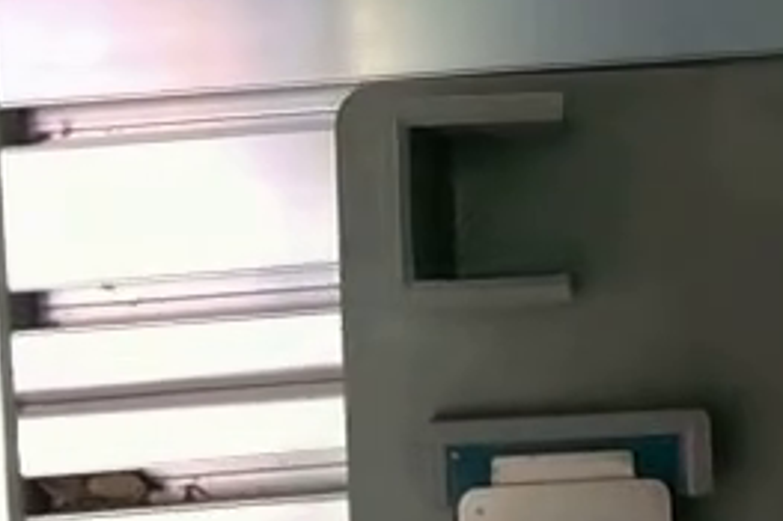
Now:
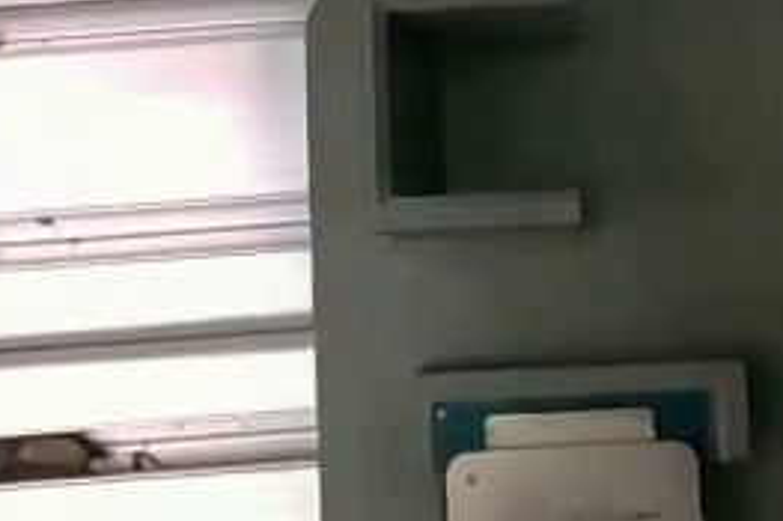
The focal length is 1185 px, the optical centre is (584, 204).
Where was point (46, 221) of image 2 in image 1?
[109, 287]
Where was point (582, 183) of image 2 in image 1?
[572, 262]
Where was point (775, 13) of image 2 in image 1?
[737, 109]
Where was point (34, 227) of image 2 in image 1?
[99, 292]
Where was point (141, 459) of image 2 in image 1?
[192, 491]
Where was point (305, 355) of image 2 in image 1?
[333, 403]
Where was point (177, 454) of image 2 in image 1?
[222, 486]
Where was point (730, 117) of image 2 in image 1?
[698, 199]
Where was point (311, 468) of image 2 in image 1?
[339, 500]
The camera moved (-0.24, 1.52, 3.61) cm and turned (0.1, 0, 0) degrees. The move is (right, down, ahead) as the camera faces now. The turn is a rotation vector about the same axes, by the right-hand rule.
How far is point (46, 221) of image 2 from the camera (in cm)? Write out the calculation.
In image 1: (109, 287)
Lens distortion: small
With the camera's turn undone = (109, 287) rotated by (-0.1, 0, 0) degrees = (109, 289)
Parallax in y = 289 - 221 = 68 px
Pixels from centre = 289 - 204 = 85 px
Depth = (focal length * move down - pixels from centre * move ahead) / parallax = (1185 * 1.52 - 85 * 3.61) / 68 = (1801.2 - 306.85) / 68 = 1494.35 / 68 = 22.0 cm
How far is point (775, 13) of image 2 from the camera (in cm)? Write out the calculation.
In image 1: (737, 109)
Lens distortion: small
With the camera's turn undone = (737, 109) rotated by (-0.1, 0, 0) degrees = (737, 111)
Parallax in y = 111 - 13 = 98 px
Pixels from centre = 111 - 204 = -93 px
Depth = (focal length * move down - pixels from centre * move ahead) / parallax = (1185 * 1.52 - (-93) * 3.61) / 98 = (1801.2 - (-335.73)) / 98 = 2136.93 / 98 = 21.8 cm
